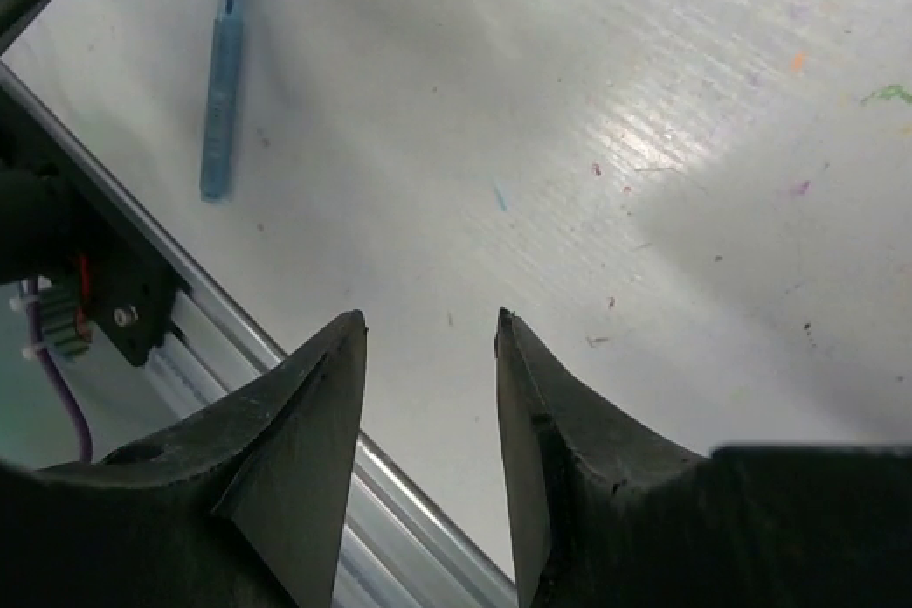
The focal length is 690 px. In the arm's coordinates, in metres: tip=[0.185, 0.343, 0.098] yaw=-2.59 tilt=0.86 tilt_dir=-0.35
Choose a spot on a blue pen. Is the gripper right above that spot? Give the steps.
Blue pen: pixel (231, 13)
Spot straight below the gripper: (598, 252)
Error right in the picture ≈ -0.165 m
Error up in the picture ≈ 0.081 m
Picture right, in the arm's axes = (cos(yaw), sin(yaw)) = (cos(-2.59), sin(-2.59)) = (-0.852, -0.524)
Picture up, in the arm's axes = (-sin(yaw), cos(yaw)) = (0.524, -0.852)
Move = error right · picture right + error up · picture up = -0.165 · (-0.852, -0.524) + 0.081 · (0.524, -0.852) = (0.183, 0.017) m
New position = tip + move = (0.185, 0.343) + (0.183, 0.017) = (0.368, 0.360) m
Length of the move = √(0.183² + 0.017²) = 0.184 m
Lined up (within 0.02 m)? 0.184 ≥ 0.02, so no
